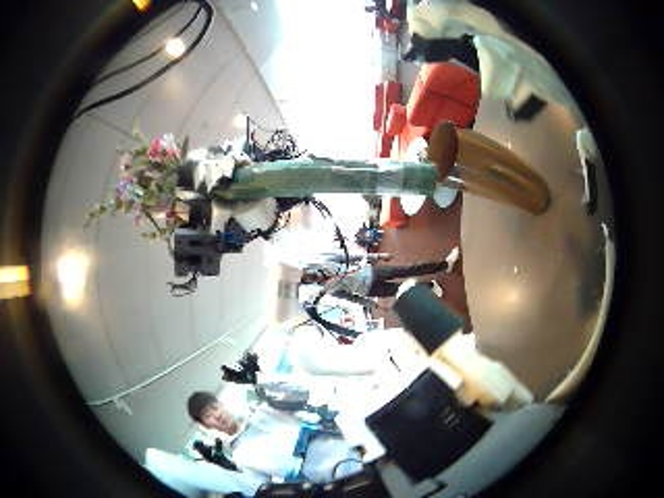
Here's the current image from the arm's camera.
Which is nearer in depth, the spot at column 399, row 347 or the spot at column 447, row 191? -> the spot at column 399, row 347
Tell me if the spot at column 260, row 183 is nearer to the camera than 7.2 centimeters. -> nope
Find the depth of the spot at column 459, row 264. No need to be exact. -> roughly 129 centimeters
Does the spot at column 345, row 372 or the spot at column 281, row 191 sit farther from the camera? -> the spot at column 345, row 372
Camera distance of the spot at column 413, row 250? No need to be exact. -> roughly 248 centimeters
